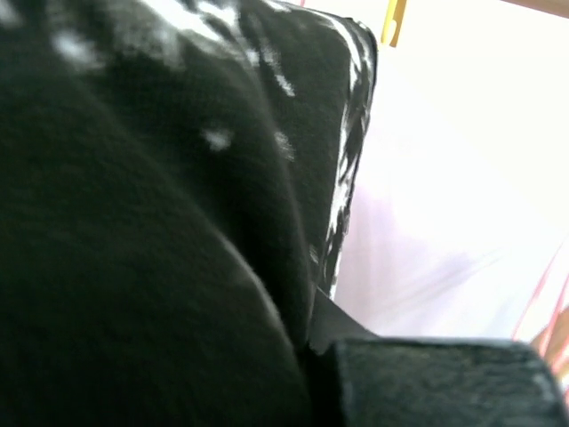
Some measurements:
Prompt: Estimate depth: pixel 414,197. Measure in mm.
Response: 559 millimeters

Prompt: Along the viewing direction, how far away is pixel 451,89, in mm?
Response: 494 millimeters

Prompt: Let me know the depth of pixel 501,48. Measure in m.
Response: 0.448 meters

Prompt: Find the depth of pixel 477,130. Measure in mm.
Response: 489 millimeters

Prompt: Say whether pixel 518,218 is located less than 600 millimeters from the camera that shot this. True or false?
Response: true

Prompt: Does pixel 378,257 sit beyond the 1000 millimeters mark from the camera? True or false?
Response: false

